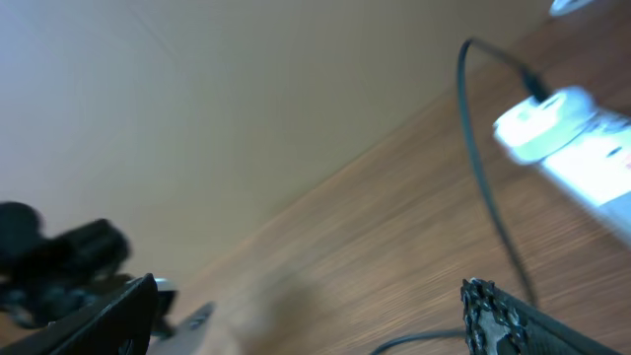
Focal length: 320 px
**Question:** From the viewpoint of this shot, is the spot at pixel (252, 311) under 24 cm away?
**Answer:** no

**Question:** How far from the camera would you say the spot at pixel (264, 275) is?
**Answer:** 53.5 cm

**Question:** The spot at pixel (451, 330) is less than 11 cm from camera, true?
**Answer:** no

**Question:** Find the distance between the spot at pixel (446, 225) and the camera.
**Answer:** 33.9 cm

**Question:** Which is further into the scene, the spot at pixel (519, 153) or the spot at pixel (167, 304)?
**Answer:** the spot at pixel (167, 304)

**Question:** In this photo, does the spot at pixel (362, 273) lie less than 20 cm from the point the shot was taken from?
**Answer:** no

